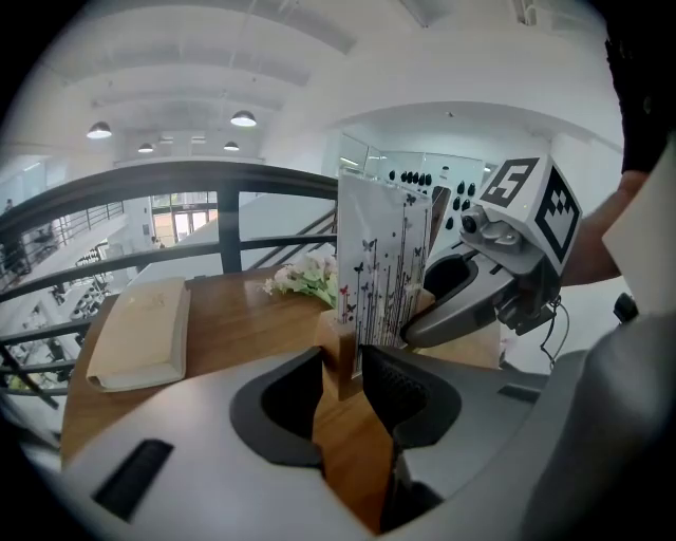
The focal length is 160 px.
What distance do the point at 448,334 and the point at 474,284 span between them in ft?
0.136

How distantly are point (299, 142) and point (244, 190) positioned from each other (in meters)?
3.973

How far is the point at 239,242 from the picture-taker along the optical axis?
424 millimetres

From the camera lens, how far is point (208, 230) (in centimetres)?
140.5

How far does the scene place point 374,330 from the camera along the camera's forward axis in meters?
0.096

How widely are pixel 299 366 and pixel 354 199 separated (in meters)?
0.084

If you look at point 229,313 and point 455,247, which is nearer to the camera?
point 455,247

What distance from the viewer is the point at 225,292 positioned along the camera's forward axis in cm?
31.6

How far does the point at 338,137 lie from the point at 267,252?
267.2cm

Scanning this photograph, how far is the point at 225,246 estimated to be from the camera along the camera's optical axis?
0.401 meters

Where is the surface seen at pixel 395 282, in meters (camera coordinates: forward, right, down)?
(0.098, 0.035, 0.009)

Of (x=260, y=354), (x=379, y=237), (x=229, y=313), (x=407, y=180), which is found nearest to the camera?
(x=379, y=237)

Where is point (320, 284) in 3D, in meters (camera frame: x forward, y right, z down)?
(0.360, -0.044, 0.035)

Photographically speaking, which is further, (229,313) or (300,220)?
(300,220)

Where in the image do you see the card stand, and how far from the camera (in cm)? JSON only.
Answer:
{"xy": [337, 353], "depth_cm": 8.1}

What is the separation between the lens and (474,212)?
0.365ft

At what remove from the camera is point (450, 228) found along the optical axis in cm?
283.7

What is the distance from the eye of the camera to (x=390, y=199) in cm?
8.4
